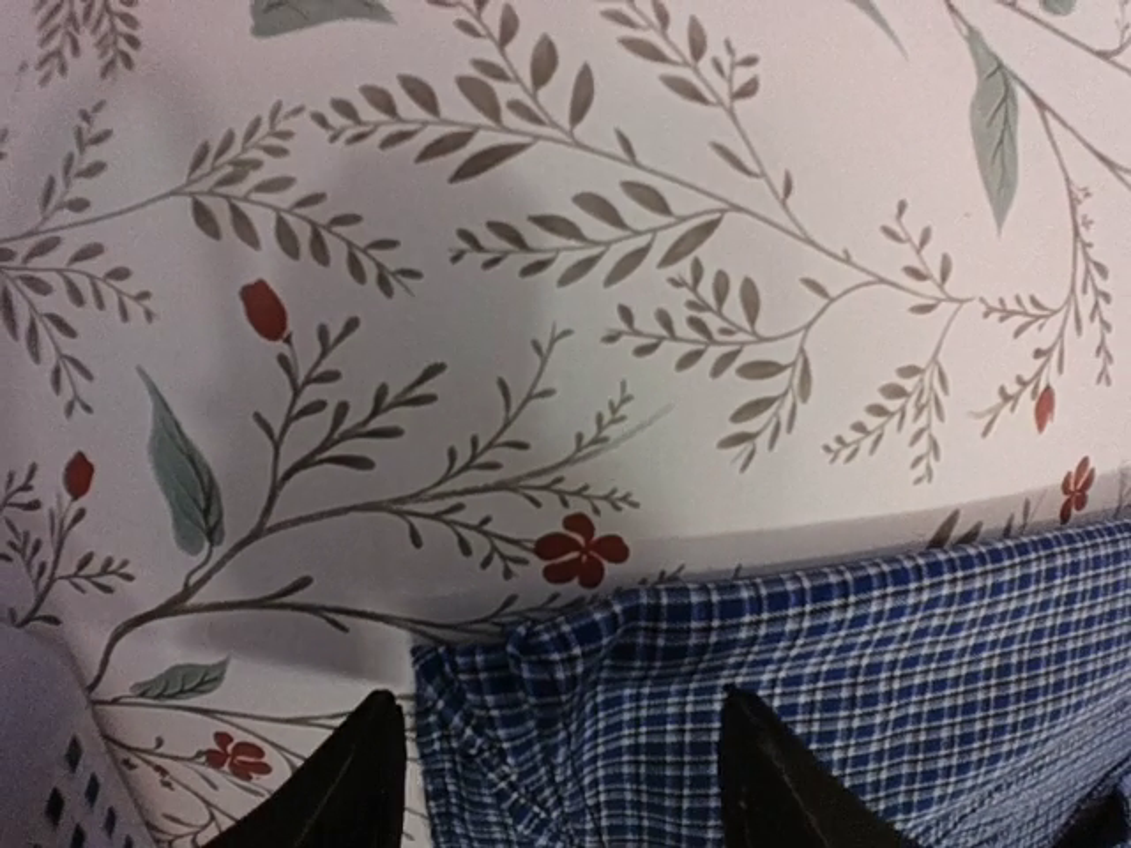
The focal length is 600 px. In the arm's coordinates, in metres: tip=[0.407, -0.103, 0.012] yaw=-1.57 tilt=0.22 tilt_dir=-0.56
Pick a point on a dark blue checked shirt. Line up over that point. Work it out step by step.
Dark blue checked shirt: at (956, 681)
Where the gripper would land: (561, 713)
Error right in the image ≈ 0.085 m
Error up in the image ≈ -0.008 m, ignoring height (the point only appears above the landing spot because of the viewpoint)
Image right, in the arm's axes = (cos(yaw), sin(yaw)) = (cos(-1.57), sin(-1.57)) = (0.001, -1.000)
Image up, in the arm's axes = (-sin(yaw), cos(yaw)) = (1.000, 0.001)
Move = error right × image right + error up × image up = 0.085 × (0.001, -1.000) + (-0.008) × (1.000, 0.001) = (-0.008, -0.085) m
New position = tip + move = (0.407, -0.103) + (-0.008, -0.085) = (0.399, -0.188) m
Length of the move = √((-0.008)² + (-0.085)²) = 0.085 m
Already lined up (within 0.02 m)? 0.085 ≥ 0.02, so no
